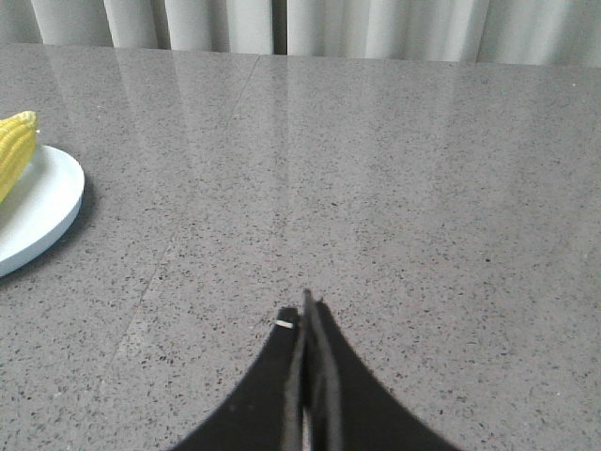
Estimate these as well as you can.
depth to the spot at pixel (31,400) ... 25 centimetres
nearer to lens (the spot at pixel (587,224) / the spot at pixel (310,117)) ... the spot at pixel (587,224)
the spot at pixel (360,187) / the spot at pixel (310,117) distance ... 15 centimetres
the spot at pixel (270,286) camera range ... 32 centimetres
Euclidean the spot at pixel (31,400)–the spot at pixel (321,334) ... 23 centimetres
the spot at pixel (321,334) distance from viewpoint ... 10 centimetres
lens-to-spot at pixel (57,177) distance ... 40 centimetres
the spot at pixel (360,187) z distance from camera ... 41 centimetres
